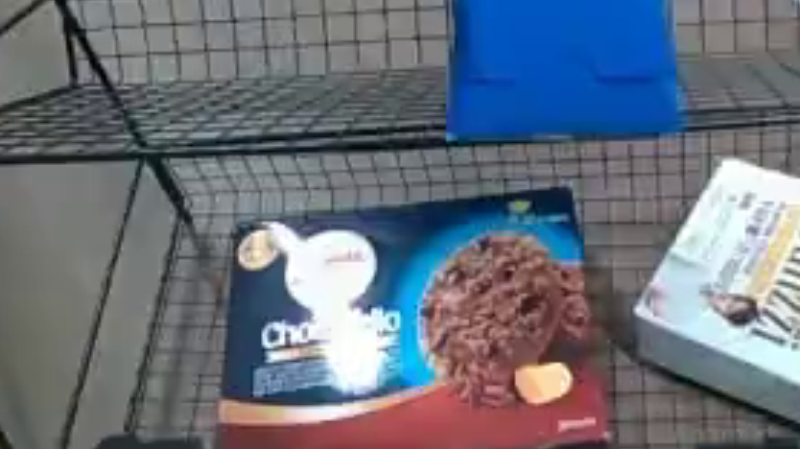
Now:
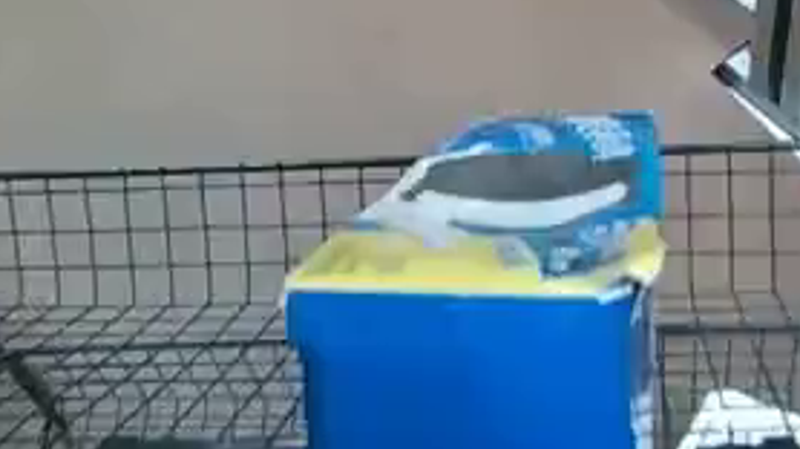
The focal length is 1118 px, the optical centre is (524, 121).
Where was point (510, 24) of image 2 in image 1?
out of view
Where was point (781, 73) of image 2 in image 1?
out of view
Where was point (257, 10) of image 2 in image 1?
out of view
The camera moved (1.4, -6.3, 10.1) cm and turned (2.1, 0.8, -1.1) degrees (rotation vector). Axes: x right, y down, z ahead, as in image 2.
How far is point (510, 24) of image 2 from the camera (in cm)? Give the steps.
In image 1: out of view, so can't triangulate
Depth by eye ≈ 63.4 cm
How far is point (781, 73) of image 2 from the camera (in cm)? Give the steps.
In image 1: out of view, so can't triangulate
Depth by eye ≈ 54.8 cm
